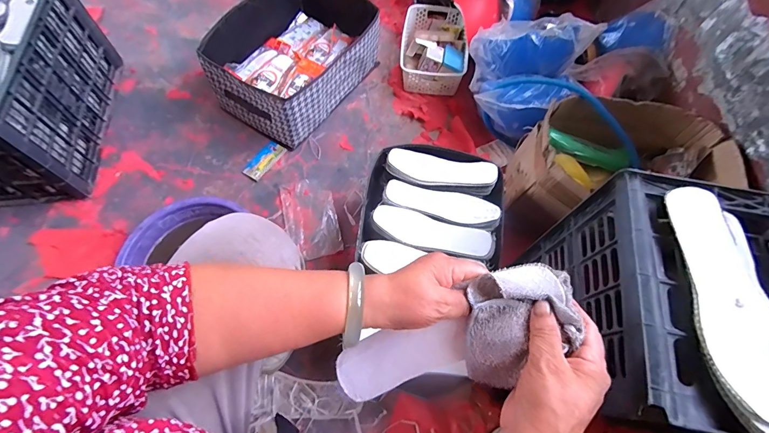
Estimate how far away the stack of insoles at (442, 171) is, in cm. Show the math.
Endpoints: (385, 164), (497, 181)
Real span ≈ 24.1 cm
Span in the image = √((497 − 385)² + (181 − 164)²) = 113 px
Focal length ≈ 360 px
Depth = focal length × real span / span in the image = 360 × 24.1 / 113 = 76.8 cm
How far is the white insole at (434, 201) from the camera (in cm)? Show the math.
Endpoints: (382, 192), (500, 218)
Real span ≈ 24.5 cm
Span in the image = √((500 − 382)² + (218 − 192)²) = 121 px
Depth = focal length × real span / span in the image = 360 × 24.5 / 121 = 72.9 cm
